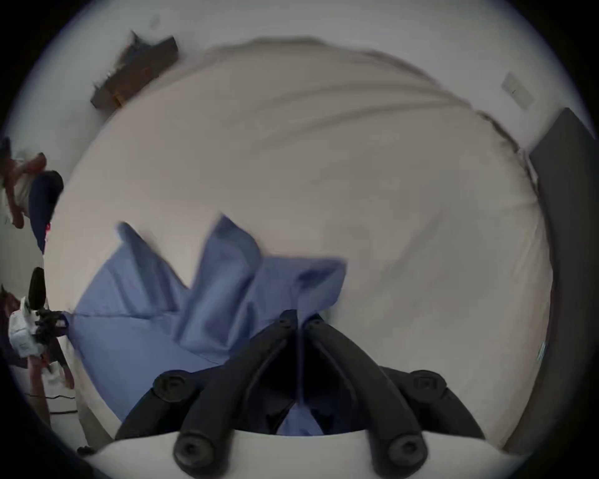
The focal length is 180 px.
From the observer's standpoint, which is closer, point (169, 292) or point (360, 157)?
point (169, 292)

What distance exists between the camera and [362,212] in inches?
7.77

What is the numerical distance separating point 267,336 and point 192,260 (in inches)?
6.08

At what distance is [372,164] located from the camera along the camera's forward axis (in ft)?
0.722

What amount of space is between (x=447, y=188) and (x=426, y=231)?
10.4cm

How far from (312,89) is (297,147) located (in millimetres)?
205

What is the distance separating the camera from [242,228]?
196mm

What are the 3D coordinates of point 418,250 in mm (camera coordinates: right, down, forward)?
(142, 13, 181)

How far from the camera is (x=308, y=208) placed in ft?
0.658

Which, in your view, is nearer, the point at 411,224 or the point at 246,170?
the point at 411,224

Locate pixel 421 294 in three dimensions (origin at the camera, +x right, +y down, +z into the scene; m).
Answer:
(0.138, 0.062, 0.164)

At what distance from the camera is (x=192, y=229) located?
0.198m

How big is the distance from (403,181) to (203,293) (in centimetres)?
28.7

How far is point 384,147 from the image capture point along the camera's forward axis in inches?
9.12

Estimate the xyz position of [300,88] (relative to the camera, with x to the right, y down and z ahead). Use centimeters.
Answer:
(0.3, -33.0, 29.6)

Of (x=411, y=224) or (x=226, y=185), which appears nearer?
(x=411, y=224)

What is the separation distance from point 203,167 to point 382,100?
1.259 feet

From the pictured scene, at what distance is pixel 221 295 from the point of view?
16.4cm

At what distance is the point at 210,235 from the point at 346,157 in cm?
20.4

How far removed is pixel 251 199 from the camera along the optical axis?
207 mm

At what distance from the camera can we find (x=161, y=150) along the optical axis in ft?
0.846
